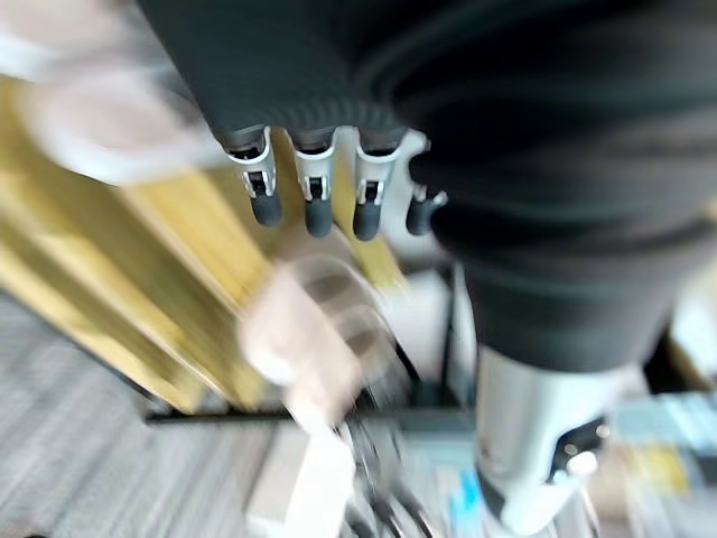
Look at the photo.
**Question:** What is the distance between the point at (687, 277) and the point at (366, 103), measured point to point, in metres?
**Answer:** 0.073 m

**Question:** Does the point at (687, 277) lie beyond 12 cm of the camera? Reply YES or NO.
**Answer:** NO

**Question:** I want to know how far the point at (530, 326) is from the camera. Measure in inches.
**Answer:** 4.3 in

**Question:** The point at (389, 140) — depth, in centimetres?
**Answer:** 15.7 cm

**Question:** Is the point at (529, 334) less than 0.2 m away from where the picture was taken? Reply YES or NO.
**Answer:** YES

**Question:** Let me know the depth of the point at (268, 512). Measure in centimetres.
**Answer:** 81.8 cm

